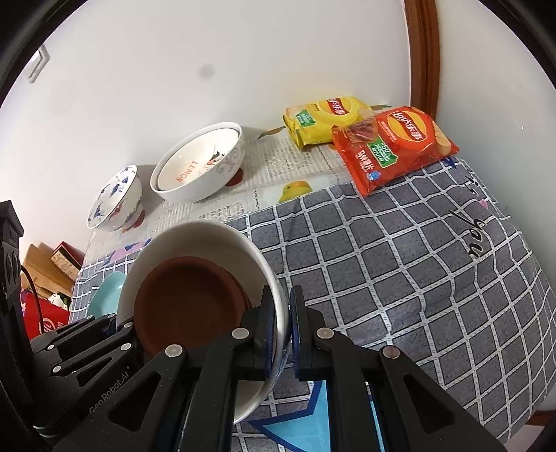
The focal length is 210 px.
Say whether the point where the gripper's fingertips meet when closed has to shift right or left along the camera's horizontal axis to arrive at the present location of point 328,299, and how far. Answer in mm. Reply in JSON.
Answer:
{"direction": "right", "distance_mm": 48}

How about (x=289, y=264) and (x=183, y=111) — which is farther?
(x=183, y=111)

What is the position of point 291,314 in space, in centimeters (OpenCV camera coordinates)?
(0.4, 3.5, 9.3)

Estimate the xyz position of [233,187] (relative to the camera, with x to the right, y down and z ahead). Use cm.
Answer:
(-8.6, -8.6, 36.1)

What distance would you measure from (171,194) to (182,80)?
24.8 centimetres

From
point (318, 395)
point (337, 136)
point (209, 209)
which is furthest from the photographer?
point (209, 209)

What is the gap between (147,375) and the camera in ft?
0.16

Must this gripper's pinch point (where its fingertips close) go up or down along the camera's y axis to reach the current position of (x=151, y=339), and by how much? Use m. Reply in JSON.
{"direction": "down", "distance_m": 0.023}

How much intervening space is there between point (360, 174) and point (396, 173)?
0.05m

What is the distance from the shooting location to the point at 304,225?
10.80 inches

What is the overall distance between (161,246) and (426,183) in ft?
1.11

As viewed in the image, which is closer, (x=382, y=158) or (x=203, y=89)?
(x=382, y=158)

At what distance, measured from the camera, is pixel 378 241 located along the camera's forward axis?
0.760 feet

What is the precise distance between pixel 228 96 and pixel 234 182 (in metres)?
0.20

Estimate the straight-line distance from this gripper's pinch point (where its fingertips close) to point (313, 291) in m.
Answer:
0.11

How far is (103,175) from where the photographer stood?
16.02 inches

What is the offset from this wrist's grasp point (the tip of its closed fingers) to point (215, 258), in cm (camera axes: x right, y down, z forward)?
(-4.5, -2.2, 0.5)

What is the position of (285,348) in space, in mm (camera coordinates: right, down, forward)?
(1, 49, 85)

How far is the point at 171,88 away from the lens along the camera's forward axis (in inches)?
12.40

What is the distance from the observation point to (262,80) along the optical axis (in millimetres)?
350

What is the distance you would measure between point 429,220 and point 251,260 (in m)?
0.23

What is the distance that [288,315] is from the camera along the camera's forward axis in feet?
0.30

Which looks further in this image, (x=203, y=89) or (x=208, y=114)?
(x=208, y=114)

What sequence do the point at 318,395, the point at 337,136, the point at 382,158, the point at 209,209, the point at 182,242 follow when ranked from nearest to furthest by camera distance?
the point at 182,242 < the point at 318,395 < the point at 382,158 < the point at 337,136 < the point at 209,209

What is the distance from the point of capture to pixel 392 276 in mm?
209

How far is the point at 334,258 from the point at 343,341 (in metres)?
0.17

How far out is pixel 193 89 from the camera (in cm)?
33.2
